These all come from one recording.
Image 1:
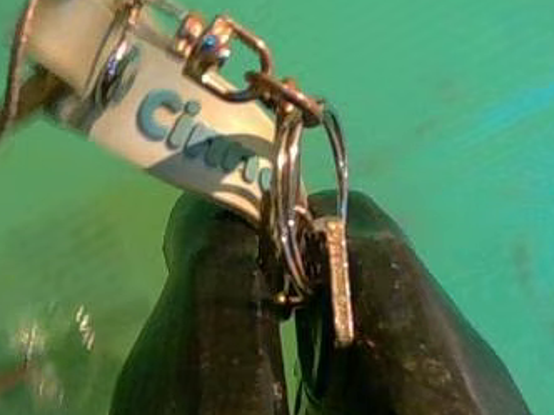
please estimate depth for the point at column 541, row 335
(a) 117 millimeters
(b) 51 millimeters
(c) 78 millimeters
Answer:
a
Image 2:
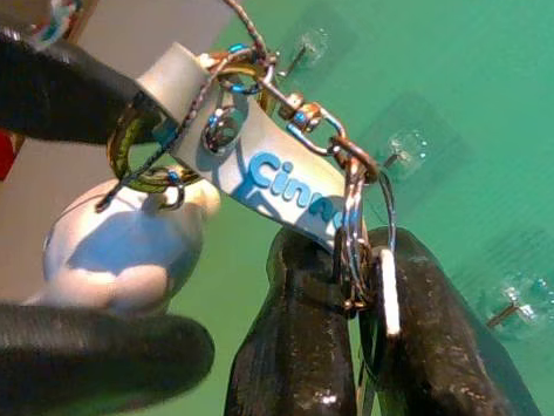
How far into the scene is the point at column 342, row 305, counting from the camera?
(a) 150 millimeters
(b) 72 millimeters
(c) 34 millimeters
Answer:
b
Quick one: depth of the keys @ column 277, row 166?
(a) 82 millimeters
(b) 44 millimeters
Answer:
a
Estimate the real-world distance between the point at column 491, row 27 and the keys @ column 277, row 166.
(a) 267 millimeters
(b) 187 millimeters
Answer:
b
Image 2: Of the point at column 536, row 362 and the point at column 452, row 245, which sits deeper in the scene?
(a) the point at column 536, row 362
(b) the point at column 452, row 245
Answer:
b
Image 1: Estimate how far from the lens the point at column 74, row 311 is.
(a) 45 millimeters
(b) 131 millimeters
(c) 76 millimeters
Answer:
b
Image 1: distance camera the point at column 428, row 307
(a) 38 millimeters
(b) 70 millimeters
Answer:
b
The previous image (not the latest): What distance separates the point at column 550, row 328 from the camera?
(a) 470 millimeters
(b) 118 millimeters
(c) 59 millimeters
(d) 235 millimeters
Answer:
b
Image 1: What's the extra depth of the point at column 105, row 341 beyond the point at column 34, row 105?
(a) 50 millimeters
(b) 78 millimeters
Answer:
a
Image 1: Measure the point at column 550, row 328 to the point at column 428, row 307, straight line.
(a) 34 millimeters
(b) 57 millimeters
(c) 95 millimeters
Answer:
b
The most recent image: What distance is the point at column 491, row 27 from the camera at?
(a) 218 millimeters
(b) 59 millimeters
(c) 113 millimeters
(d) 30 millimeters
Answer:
a
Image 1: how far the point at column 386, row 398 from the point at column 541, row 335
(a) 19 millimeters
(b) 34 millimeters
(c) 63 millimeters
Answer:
c
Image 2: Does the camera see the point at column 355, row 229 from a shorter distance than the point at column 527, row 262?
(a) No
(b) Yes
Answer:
b
